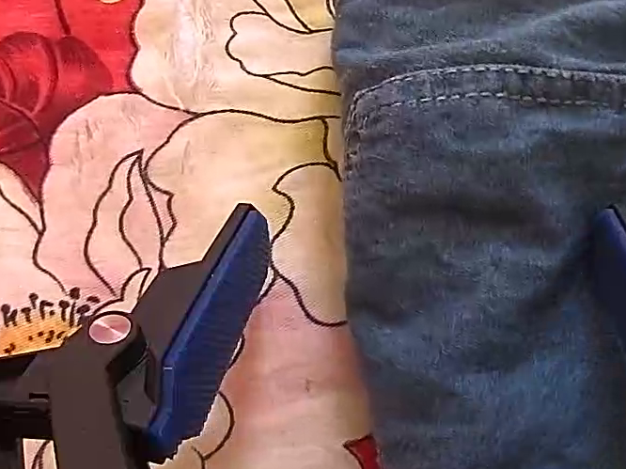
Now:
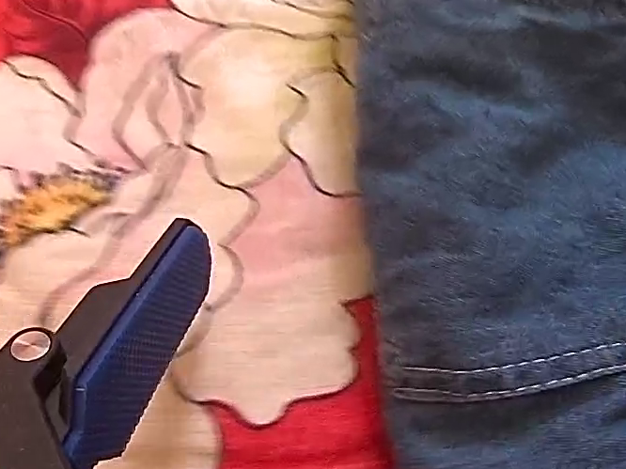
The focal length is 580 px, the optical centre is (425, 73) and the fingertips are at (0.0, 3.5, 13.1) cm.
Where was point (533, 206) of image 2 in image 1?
[543, 356]
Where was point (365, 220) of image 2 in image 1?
[362, 365]
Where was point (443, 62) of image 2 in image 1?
[444, 197]
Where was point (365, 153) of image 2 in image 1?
[357, 300]
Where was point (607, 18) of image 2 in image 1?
out of view
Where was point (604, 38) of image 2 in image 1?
out of view
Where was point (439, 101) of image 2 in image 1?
[440, 248]
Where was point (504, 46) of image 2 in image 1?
[517, 172]
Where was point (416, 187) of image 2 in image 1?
[415, 349]
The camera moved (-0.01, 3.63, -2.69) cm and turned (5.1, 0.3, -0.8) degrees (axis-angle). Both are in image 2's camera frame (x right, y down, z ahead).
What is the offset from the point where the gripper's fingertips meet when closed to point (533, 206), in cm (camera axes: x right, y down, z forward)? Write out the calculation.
In image 1: (543, 356)
Lens distortion: too large to triangulate
Depth by eye ≈ 11.8 cm
Right of the camera = (x − centre x) × depth ÷ focal length = (533 − 425) × 11.8 ÷ 580 = 2.2 cm
Down from the camera = (y − centre y) × depth ÷ focal length = (206 − 73) × 11.8 ÷ 580 = 2.7 cm
From the fingertips = (right, down, depth) − fingertips = (2.2, 2.7, 11.8) − (0.0, 3.5, 13.1) = (2.2, -0.8, -1.3) cm
Is that point where the fingertips would close? maybe
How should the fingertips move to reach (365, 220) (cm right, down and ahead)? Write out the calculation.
In image 1: (362, 365)
Lens distortion: too large to triangulate
Depth by eye ≈ 12.8 cm
Right of the camera = (x − centre x) × depth ÷ focal length = (365 − 425) × 12.8 ÷ 580 = -1.3 cm
Down from the camera = (y − centre y) × depth ÷ focal length = (220 − 73) × 12.8 ÷ 580 = 3.2 cm
From the fingertips = (right, down, depth) − fingertips = (-1.3, 3.2, 12.8) − (0.0, 3.5, 13.1) = (-1.3, -0.3, -0.3) cm
Is that point where the fingertips would close? yes
